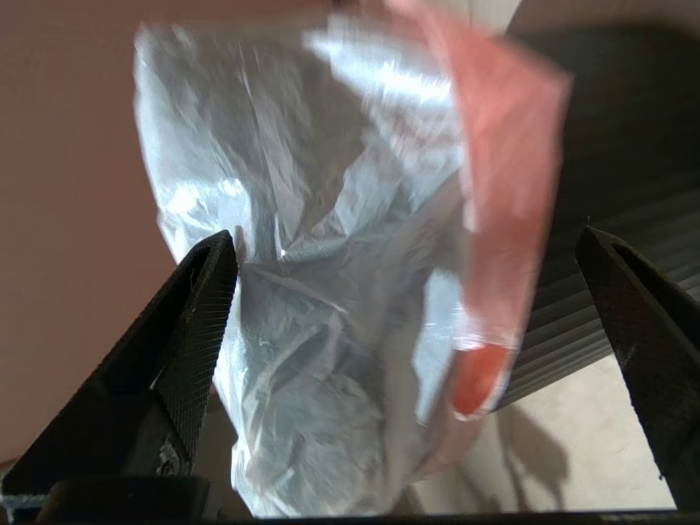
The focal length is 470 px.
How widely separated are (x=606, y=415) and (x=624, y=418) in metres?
0.02

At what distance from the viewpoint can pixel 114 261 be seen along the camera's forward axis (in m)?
0.70

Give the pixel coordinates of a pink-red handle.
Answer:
(509,182)

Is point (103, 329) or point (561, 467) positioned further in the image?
point (103, 329)

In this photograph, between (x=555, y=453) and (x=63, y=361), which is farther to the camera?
(x=63, y=361)

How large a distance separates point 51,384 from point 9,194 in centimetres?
28.4

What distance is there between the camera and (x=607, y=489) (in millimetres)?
421

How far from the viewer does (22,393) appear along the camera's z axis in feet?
2.32

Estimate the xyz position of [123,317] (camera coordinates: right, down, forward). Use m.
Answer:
(-0.342, 0.083, 0.723)

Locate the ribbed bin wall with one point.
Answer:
(634, 182)

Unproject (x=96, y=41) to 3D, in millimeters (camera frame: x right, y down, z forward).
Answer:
(-333, -291, 629)

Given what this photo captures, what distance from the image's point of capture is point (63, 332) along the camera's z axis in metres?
0.70

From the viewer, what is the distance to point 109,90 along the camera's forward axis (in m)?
0.65

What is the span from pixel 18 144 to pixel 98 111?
10.8 cm

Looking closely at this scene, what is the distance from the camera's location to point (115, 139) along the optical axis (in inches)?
26.14

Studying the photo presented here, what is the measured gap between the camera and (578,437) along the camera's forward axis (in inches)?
17.44

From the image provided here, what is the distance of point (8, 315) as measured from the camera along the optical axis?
677 millimetres

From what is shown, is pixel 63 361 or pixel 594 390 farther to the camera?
pixel 63 361

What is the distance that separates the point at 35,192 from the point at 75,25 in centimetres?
22.5
